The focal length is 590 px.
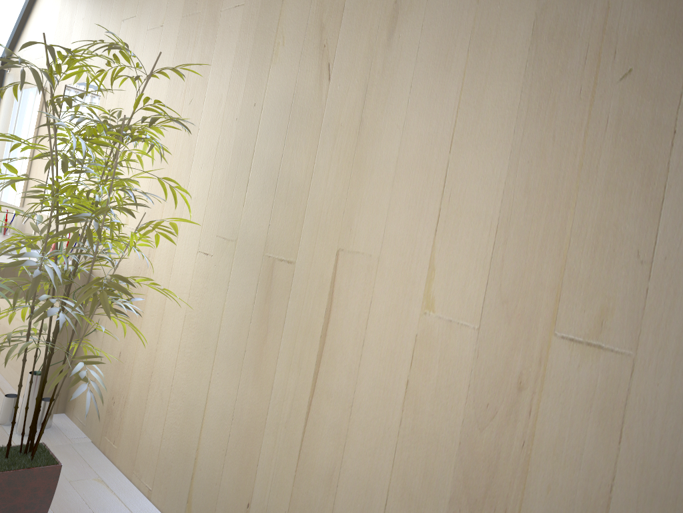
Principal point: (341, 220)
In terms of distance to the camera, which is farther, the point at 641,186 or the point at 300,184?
the point at 300,184

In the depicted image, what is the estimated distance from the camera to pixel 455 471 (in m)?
1.45

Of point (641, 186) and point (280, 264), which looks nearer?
point (641, 186)

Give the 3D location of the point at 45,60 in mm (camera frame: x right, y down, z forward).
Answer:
(-2165, -1171, 4312)

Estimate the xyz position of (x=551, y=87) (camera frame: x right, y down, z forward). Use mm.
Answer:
(504, -320, 1414)

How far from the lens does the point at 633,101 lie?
127 cm

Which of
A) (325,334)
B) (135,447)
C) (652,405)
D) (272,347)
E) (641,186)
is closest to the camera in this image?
(652,405)

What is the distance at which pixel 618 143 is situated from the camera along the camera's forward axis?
128 centimetres

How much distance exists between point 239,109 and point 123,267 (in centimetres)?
109

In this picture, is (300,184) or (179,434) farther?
(179,434)

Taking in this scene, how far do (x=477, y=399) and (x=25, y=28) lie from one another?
16.0 ft

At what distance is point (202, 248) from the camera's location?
7.93ft

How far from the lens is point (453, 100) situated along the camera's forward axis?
1.62 metres

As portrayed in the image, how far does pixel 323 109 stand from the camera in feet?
6.56

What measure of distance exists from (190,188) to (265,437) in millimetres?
1120

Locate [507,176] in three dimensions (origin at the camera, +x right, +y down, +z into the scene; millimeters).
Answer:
(411, -110, 1464)

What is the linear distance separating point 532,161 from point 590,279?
0.31 metres

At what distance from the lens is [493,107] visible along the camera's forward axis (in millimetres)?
1524

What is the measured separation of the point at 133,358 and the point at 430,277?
5.57ft

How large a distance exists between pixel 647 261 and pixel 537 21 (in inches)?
25.6

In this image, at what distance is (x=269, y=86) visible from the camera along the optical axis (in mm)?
2247

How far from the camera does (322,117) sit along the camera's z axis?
6.56 feet

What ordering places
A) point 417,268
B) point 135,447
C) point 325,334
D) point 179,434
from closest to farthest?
point 417,268
point 325,334
point 179,434
point 135,447
